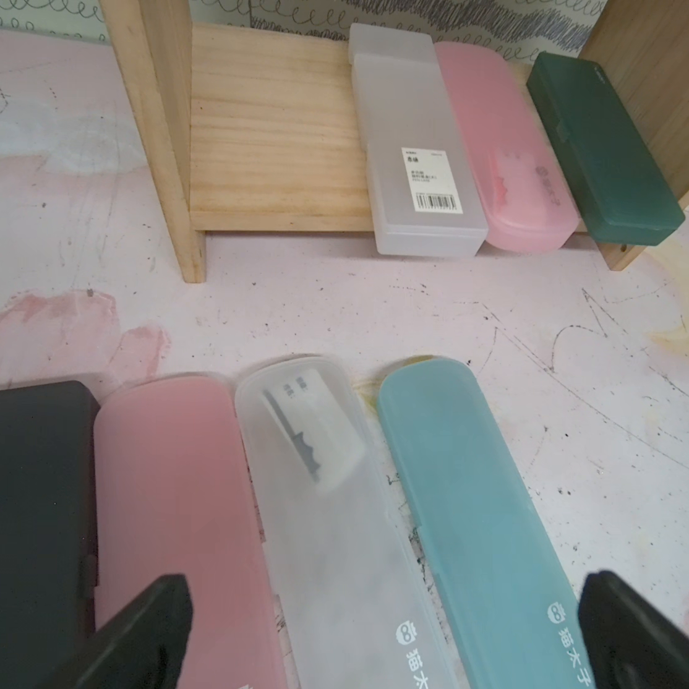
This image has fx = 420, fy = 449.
Is it a move to the right to line the TCP up with the labelled frosted case at column 417, row 147? yes
what sideways move puts the gripper in line with the dark green case at column 602, row 153? 7 in right
Please tell me if, in the camera image, the end effector must shift up or down to be aimed at the dark green case at column 602, row 153. up
What is the forward (approach-axis) distance from the jaw tips to the labelled frosted case at column 417, row 147? 10 in
